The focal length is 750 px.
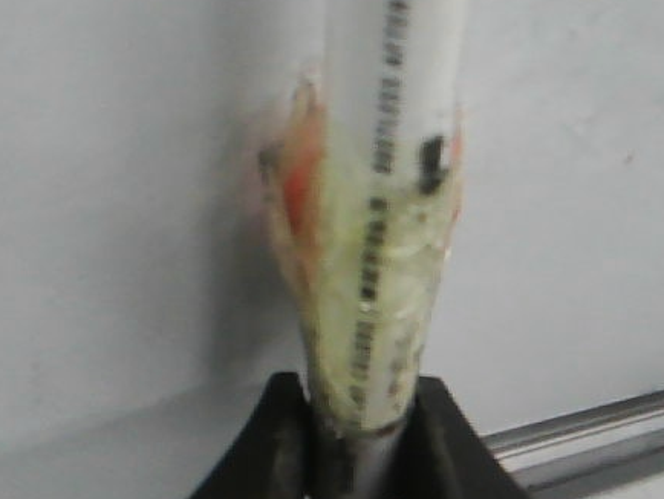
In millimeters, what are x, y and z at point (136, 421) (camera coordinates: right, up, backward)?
(-31, -27, -124)

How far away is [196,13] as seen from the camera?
0.087 meters

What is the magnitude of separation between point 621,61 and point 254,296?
0.227ft

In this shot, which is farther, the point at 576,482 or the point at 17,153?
the point at 576,482

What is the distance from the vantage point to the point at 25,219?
0.095 m

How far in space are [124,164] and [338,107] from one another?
33mm

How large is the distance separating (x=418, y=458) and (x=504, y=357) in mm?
67

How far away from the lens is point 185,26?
88 mm

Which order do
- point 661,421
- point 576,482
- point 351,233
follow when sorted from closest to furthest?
1. point 351,233
2. point 661,421
3. point 576,482

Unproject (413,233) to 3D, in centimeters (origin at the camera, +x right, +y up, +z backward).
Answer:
(0.9, 0.2, -8.4)

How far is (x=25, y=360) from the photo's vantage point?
0.354 ft

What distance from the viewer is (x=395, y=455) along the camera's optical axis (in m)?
0.106

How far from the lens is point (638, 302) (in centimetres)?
16.2

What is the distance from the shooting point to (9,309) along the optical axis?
102 millimetres

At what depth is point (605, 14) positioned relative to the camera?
11.2 cm

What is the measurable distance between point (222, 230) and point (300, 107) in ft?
0.071

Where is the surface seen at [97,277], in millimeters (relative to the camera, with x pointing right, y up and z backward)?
(-32, -4, -104)

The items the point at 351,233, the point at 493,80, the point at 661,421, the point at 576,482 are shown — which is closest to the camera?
the point at 351,233

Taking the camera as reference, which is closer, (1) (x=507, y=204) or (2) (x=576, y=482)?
(1) (x=507, y=204)

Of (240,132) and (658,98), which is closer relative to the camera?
(240,132)

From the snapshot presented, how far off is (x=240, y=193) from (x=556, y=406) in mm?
104

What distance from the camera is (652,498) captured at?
0.756 ft

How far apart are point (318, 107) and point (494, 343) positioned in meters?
0.079
